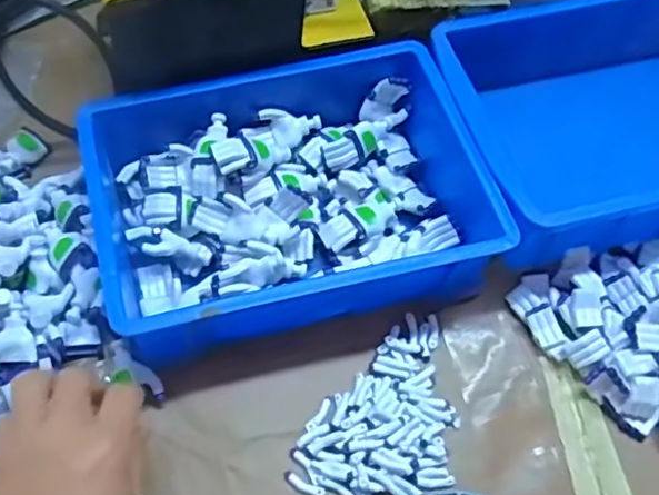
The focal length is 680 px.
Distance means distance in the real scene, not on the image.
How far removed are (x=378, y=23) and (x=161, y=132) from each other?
0.584 ft

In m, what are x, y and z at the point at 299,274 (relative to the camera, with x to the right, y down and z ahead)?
(-0.021, 0.018, 0.463)

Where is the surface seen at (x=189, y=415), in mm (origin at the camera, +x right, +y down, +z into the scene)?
(-88, 106, 424)

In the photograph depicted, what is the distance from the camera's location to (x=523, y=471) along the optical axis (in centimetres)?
42.9

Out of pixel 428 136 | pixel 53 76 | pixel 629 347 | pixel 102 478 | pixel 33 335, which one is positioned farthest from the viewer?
pixel 53 76

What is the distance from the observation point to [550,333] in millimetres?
464

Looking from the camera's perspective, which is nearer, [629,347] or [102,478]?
[102,478]

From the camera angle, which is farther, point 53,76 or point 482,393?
point 53,76

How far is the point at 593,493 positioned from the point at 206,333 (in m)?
0.253

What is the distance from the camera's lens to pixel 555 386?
1.500ft

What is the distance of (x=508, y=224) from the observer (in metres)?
0.431

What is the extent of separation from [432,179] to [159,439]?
0.870 ft

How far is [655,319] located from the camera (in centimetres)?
45.3

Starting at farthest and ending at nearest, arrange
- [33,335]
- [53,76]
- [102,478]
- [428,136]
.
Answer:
[53,76]
[428,136]
[33,335]
[102,478]

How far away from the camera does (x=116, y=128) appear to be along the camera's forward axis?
0.467 meters

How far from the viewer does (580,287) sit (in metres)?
0.470

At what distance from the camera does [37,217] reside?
0.455 m

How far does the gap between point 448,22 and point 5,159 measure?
1.133 ft

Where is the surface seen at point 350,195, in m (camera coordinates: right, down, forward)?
(0.014, -0.037, 0.494)

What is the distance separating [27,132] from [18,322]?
179mm

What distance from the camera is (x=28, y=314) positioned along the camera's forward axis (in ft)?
1.324

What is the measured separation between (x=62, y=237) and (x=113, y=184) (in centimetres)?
5.9

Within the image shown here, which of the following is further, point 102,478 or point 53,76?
point 53,76
